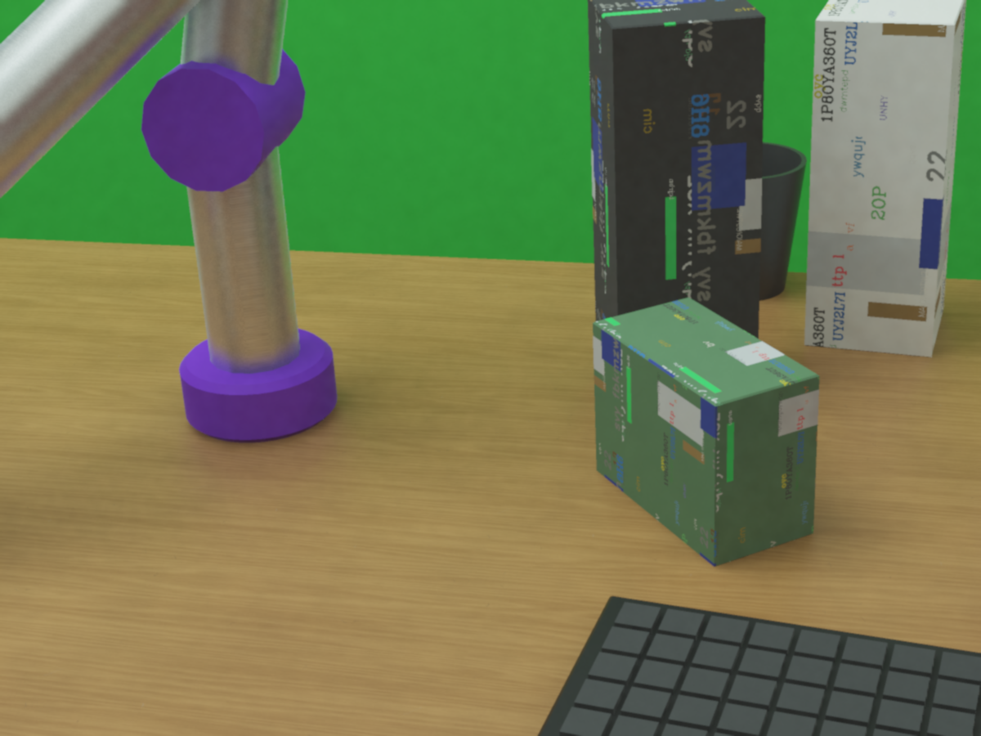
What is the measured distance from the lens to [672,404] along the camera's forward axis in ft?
2.503

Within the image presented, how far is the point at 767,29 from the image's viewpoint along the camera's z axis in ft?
4.313

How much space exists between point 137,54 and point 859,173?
15.64 inches

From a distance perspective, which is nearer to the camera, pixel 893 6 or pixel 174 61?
pixel 893 6

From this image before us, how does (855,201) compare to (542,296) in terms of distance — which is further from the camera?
(542,296)

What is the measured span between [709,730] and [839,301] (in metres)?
0.385

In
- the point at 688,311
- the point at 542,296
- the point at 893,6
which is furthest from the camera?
the point at 542,296

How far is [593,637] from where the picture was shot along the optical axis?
695 millimetres

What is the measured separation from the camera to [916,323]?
946mm

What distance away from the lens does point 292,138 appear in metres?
1.453

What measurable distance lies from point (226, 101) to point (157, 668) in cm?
28.1

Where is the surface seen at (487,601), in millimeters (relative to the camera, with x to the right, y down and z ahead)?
(-1, 105, 749)

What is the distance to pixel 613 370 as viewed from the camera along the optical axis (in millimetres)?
807

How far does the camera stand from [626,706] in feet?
2.124

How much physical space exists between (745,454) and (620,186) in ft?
0.560

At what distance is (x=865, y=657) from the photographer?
0.668 meters

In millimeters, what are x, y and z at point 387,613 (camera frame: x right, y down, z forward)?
(-46, 110, 744)

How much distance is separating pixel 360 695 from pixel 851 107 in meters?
0.432

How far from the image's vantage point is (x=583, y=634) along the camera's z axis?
722mm

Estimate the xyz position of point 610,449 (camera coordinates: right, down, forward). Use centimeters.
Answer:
(6.0, 4.1, 83.1)

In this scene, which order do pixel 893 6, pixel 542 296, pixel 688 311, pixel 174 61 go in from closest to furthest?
pixel 688 311
pixel 893 6
pixel 542 296
pixel 174 61

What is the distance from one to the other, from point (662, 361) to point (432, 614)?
0.158 metres

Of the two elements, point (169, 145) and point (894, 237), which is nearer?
point (169, 145)
